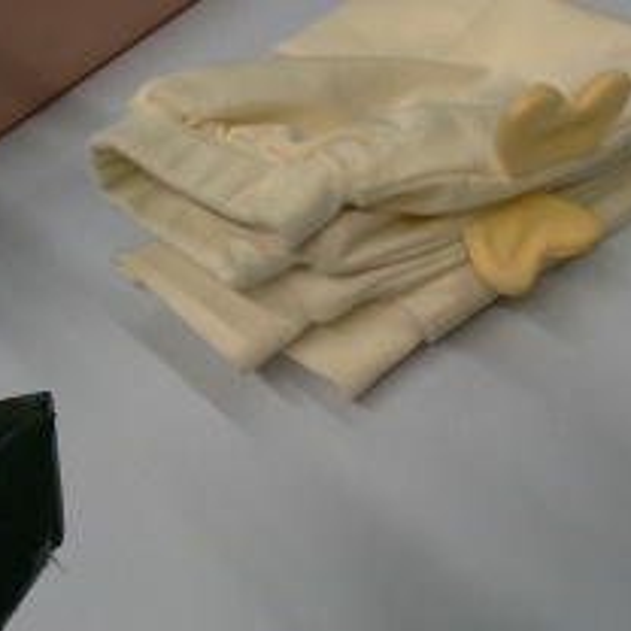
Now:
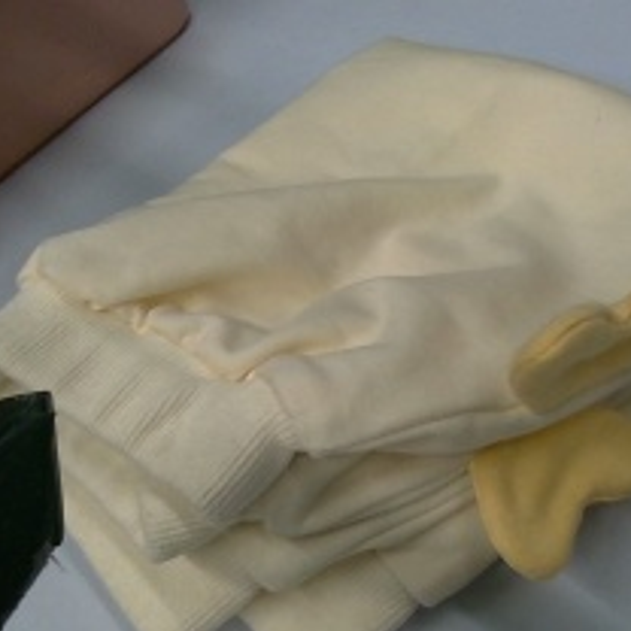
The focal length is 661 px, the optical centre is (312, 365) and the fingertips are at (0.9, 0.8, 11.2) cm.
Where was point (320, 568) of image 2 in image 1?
[353, 302]
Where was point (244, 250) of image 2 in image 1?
[300, 92]
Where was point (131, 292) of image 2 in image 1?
[219, 111]
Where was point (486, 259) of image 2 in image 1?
[479, 104]
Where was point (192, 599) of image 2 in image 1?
[257, 327]
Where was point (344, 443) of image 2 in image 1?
[381, 185]
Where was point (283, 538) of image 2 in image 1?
[328, 276]
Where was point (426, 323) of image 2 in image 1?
[438, 122]
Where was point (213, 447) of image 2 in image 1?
[288, 192]
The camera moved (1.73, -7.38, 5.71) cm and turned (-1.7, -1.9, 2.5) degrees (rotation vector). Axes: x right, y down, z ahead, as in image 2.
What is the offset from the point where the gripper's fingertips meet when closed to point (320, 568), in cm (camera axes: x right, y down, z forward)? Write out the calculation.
In image 1: (353, 302)
Lens distortion: small
Without the rotation = (353, 302) rotated by (1.7, 1.9, -2.5) degrees = (372, 280)
Disparity in y = 280 - 568 = -288 px
Pixels from centre = 280 - 365 = -85 px
Depth = (focal length * move down - pixels from centre * move ahead) / disparity = (661 * (-7.38) - (-85) * 5.71) / (-288) = (-4878.18 - (-485.35)) / (-288) = -4392.83 / (-288) = 15.3 cm
Right of the camera = (x - centre x) * depth / focal length = (320 - 312) * 15.3 / 661 = 0.2 cm
Down from the camera = (y - centre y) * depth / focal length = (568 - 365) * 15.3 / 661 = 4.7 cm
Offset = (right, down, depth) - fingertips = (0.2, 4.7, 15.3) - (0.9, 0.8, 11.2) = (-0.7, 3.9, 4.1) cm
Would the fingertips close on that exact spot? no
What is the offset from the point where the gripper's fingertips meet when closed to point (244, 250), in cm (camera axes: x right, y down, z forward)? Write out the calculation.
In image 1: (300, 92)
Lens distortion: small
Without the rotation = (300, 92) rotated by (1.7, 1.9, -2.5) degrees = (309, 69)
Disparity in y = 69 - 250 = -181 px
Pixels from centre = 69 - 365 = -296 px
Depth = (focal length * move down - pixels from centre * move ahead) / disparity = (661 * (-7.38) - (-296) * 5.71) / (-181) = (-4878.18 - (-1690.16)) / (-181) = -3188.02 / (-181) = 17.6 cm
Right of the camera = (x - centre x) * depth / focal length = (244 - 312) * 17.6 / 661 = -1.8 cm
Down from the camera = (y - centre y) * depth / focal length = (250 - 365) * 17.6 / 661 = -3.1 cm
Offset = (right, down, depth) - fingertips = (-1.8, -3.1, 17.6) - (0.9, 0.8, 11.2) = (-2.7, -3.9, 6.4) cm
Would the fingertips close on that exact spot? no
